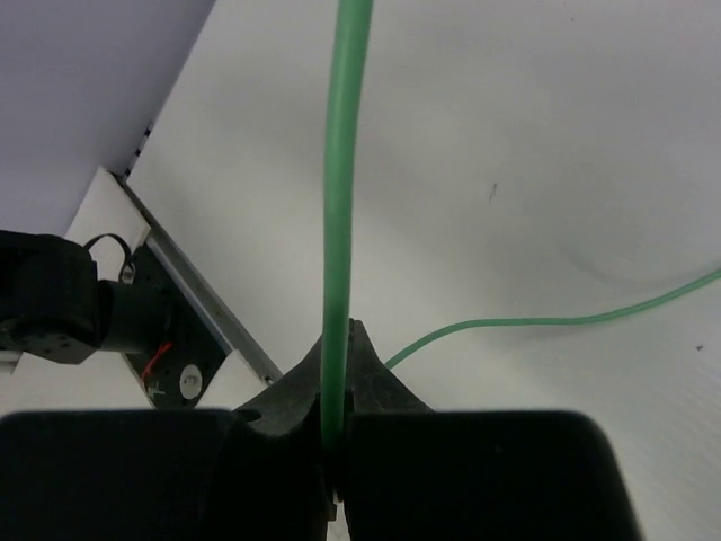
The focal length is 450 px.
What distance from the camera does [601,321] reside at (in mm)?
214

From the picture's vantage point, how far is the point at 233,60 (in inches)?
17.86

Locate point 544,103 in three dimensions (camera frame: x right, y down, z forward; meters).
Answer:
(0.104, -0.098, 0.253)

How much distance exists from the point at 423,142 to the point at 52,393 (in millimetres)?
537

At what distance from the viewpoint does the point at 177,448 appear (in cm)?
3.2

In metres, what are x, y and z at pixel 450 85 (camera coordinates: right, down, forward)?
(0.058, -0.125, 0.293)

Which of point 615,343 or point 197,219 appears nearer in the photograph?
point 615,343

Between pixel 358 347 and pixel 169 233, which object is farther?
pixel 169 233

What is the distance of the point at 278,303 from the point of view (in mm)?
344

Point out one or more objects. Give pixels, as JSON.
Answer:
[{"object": "cable", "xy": [344, 169]}]

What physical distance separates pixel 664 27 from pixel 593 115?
5.2 centimetres

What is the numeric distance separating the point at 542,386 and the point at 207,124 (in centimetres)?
40.1

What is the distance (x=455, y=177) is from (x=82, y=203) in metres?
0.538

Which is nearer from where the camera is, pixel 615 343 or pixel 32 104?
pixel 615 343

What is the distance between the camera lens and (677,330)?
7.71 inches

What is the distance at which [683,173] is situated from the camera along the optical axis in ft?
0.678

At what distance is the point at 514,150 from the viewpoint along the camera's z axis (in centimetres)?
25.8

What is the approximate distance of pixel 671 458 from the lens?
188mm
